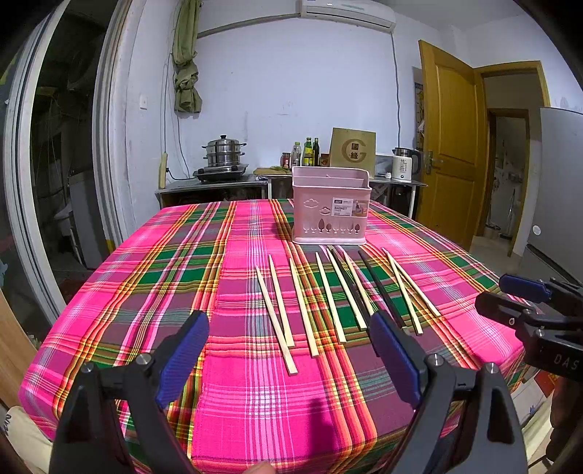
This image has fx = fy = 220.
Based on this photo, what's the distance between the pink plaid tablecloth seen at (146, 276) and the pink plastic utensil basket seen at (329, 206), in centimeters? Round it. I get 33 cm.
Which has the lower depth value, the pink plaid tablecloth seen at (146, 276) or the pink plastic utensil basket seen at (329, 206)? Closer: the pink plaid tablecloth
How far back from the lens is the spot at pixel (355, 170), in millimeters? Roughly 445 mm.
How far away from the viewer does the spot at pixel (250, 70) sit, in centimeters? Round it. 132 cm or so.
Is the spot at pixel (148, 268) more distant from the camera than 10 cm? yes
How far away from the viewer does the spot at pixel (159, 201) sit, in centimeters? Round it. Roughly 127 cm from the viewpoint.
